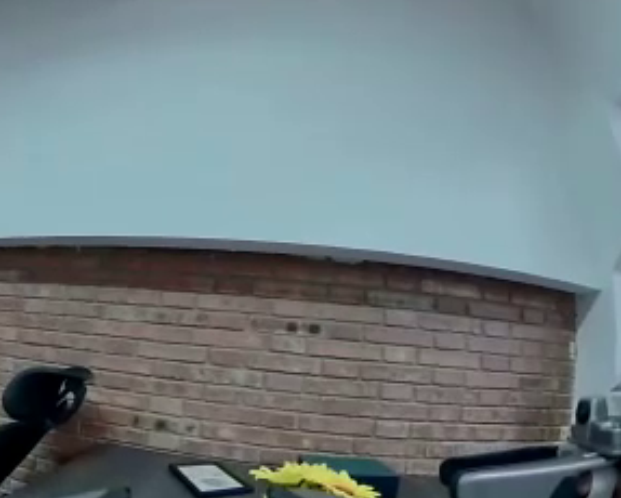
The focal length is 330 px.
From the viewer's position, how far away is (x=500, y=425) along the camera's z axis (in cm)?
101.6

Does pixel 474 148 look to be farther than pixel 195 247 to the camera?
Yes

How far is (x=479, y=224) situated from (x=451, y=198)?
0.118m

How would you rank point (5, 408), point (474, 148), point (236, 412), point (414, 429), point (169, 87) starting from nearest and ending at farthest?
point (5, 408), point (236, 412), point (414, 429), point (169, 87), point (474, 148)

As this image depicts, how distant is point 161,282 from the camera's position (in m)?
0.971

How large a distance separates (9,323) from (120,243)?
0.547m

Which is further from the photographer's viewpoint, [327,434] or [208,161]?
[208,161]

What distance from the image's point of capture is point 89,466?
55.5 centimetres

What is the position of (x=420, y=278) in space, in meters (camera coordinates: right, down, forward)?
(0.364, 0.087, 1.121)

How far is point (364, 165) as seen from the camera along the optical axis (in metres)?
1.066

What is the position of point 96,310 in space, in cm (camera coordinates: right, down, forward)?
(-69.1, 17.7, 90.1)

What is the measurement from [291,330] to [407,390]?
16.49 inches

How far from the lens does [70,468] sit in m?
0.509

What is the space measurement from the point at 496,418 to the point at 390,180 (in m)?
0.850

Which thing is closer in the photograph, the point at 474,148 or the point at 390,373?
the point at 390,373

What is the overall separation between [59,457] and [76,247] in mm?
757

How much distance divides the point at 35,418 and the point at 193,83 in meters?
1.155

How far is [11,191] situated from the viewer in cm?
86.0

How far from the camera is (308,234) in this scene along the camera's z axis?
3.148ft

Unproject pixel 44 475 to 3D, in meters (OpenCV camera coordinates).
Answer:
(-0.562, 0.481, 0.435)

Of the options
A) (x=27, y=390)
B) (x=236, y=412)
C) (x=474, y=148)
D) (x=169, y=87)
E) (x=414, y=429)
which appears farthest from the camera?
(x=474, y=148)

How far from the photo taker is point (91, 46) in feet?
3.639

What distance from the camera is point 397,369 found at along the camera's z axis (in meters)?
1.010
